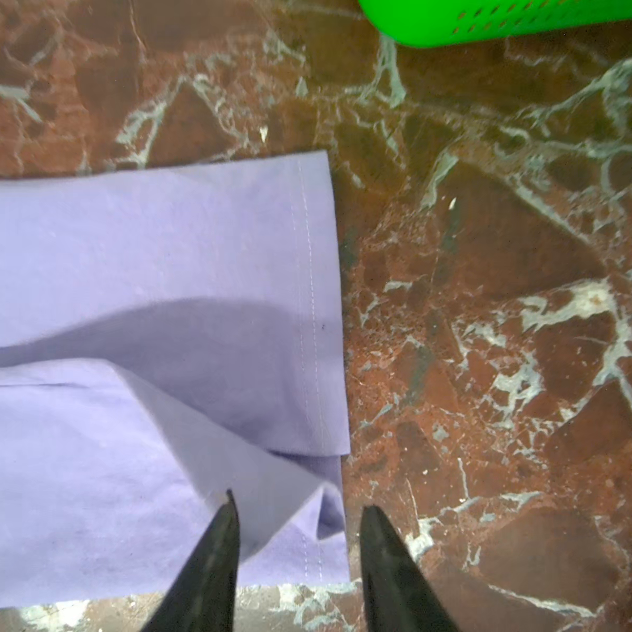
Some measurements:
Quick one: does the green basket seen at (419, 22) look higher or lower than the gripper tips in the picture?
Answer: higher
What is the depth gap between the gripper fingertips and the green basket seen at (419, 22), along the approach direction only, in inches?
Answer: 5.2 inches
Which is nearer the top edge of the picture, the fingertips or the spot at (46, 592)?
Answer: the fingertips
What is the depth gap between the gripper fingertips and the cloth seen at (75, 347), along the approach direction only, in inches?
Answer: 3.5 inches
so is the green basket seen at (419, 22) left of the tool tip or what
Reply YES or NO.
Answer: NO
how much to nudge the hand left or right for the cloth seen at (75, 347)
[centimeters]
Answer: 10.6 centimeters left
